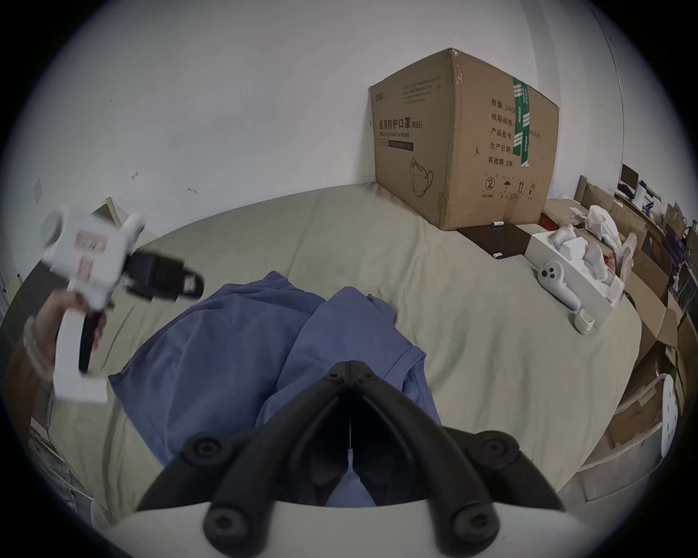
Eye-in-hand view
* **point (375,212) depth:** 0.631 metres.
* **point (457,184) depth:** 0.443 metres.
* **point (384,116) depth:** 0.663 metres.
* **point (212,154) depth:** 0.704 metres.
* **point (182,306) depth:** 0.360 metres.
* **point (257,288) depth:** 0.339 metres.
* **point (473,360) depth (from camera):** 0.232 metres.
